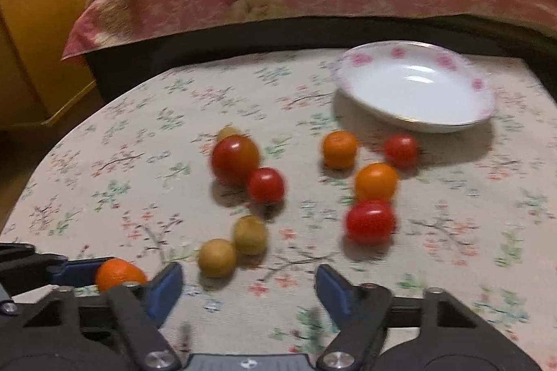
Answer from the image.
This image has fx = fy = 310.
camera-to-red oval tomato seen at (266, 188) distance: 22.0 centimeters
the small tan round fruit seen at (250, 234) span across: 2.3 centimeters
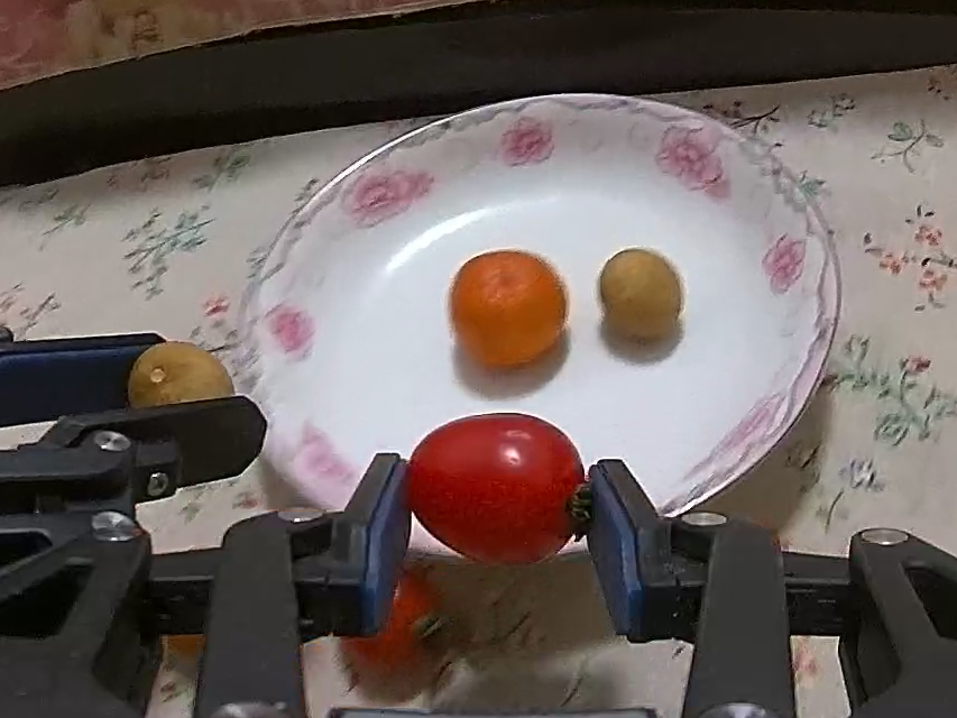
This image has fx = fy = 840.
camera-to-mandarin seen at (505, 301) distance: 24.7 centimeters
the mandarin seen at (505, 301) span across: 3.5 centimeters
